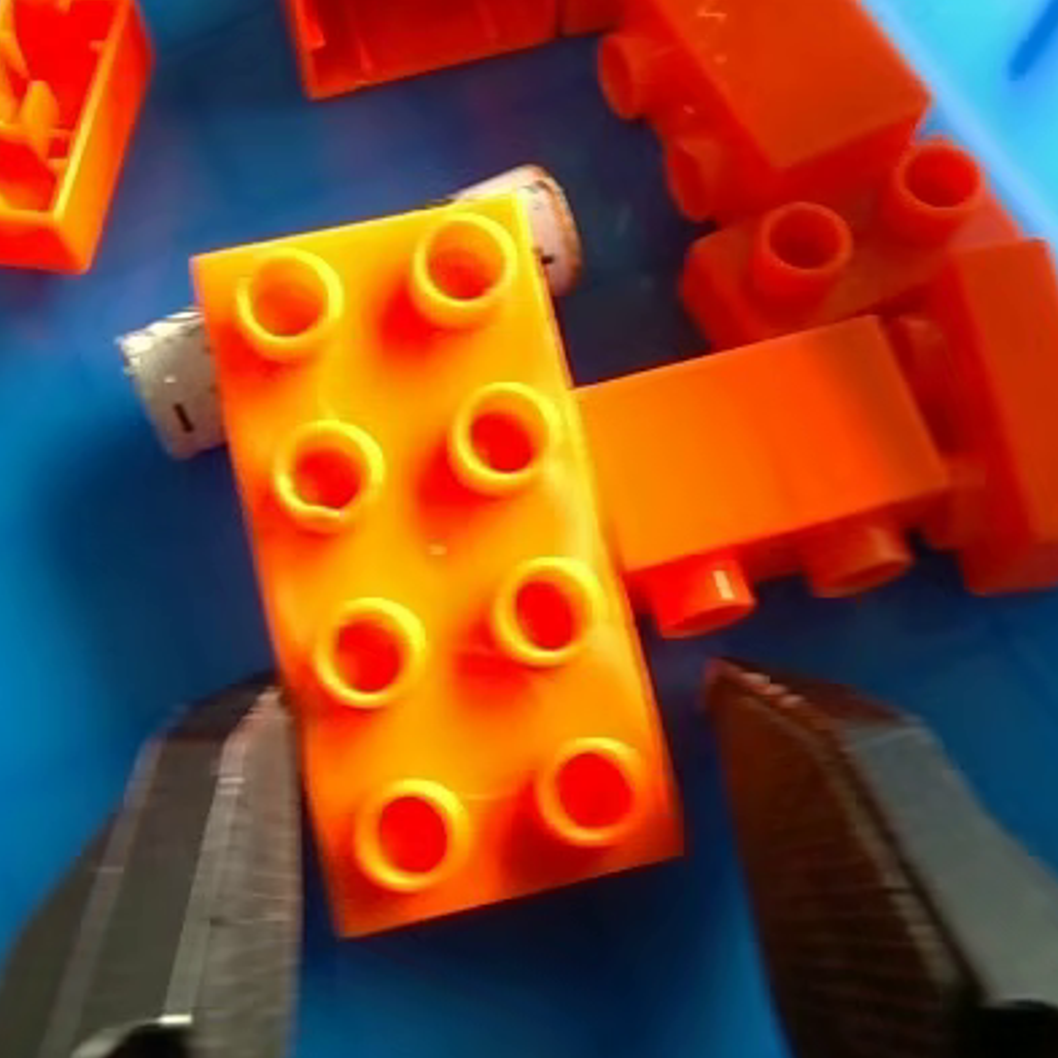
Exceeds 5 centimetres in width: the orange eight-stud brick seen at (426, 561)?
No
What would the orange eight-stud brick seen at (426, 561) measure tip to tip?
About 6.2 centimetres
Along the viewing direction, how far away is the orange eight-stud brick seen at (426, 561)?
About 9.3 centimetres
